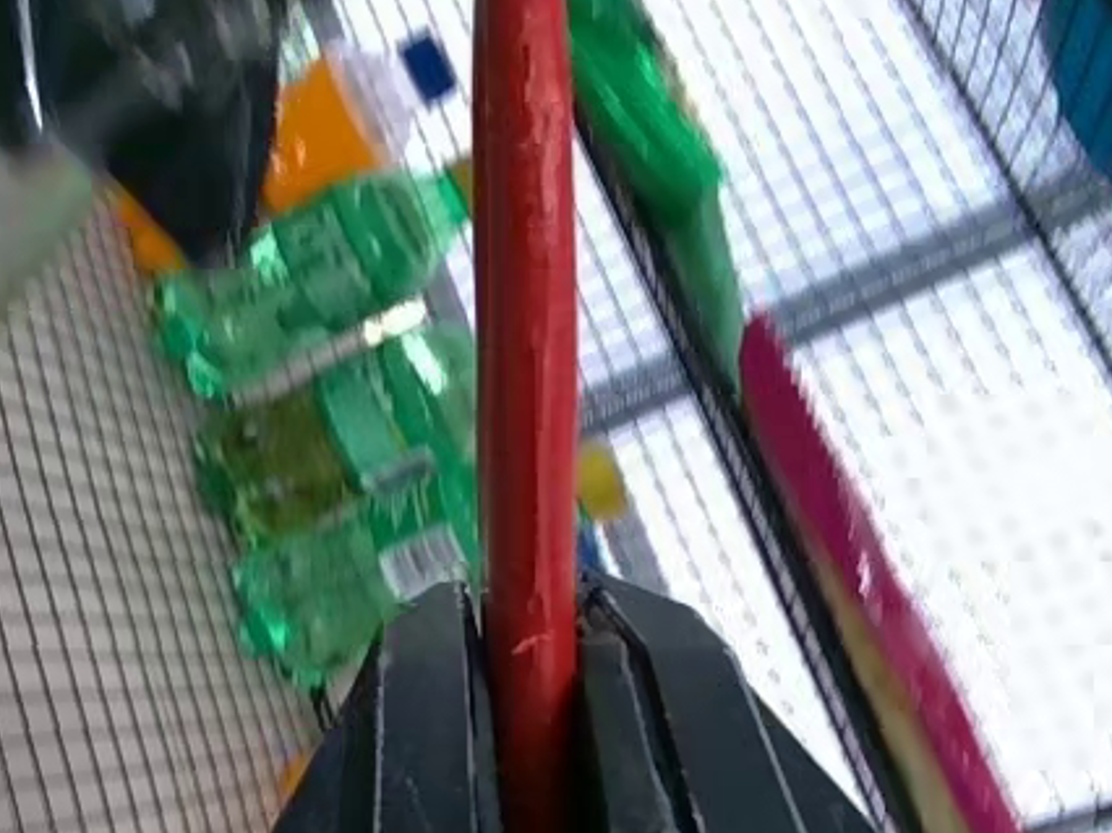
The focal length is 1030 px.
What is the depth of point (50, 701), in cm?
30.9
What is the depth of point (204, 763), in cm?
37.7
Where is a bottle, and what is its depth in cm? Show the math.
Location: (364, 246)
Edge pixels: (294, 213), (351, 325)
Apparent size = √((351 - 294)² + (325 - 213)²) = 126 px
Physical size ≈ 5.5 cm
Depth = focal length × physical size / apparent size = 1030 × 5.5 / 126 = 45.0 cm
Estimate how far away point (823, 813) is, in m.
0.065
